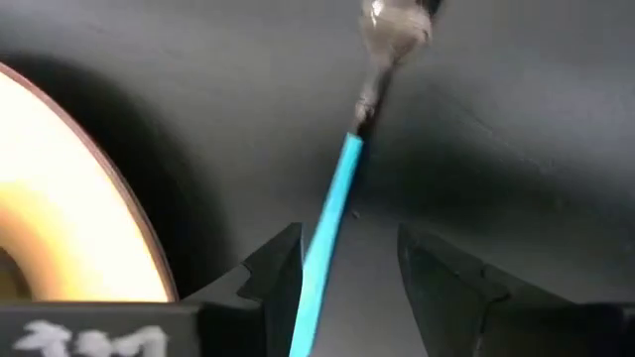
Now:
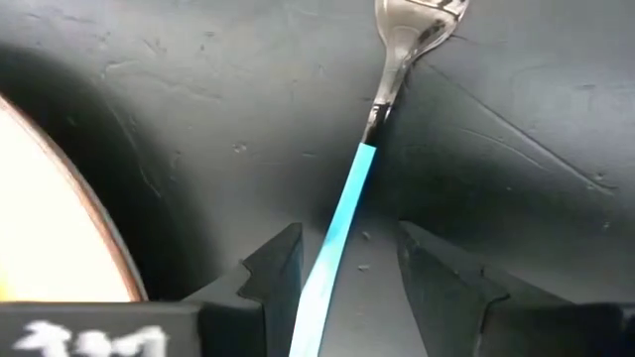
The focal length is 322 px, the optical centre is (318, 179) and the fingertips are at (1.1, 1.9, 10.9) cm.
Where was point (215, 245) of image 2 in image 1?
[230, 235]
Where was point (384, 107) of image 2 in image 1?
[369, 105]
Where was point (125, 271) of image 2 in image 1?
[161, 263]
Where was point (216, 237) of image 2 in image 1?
[231, 227]
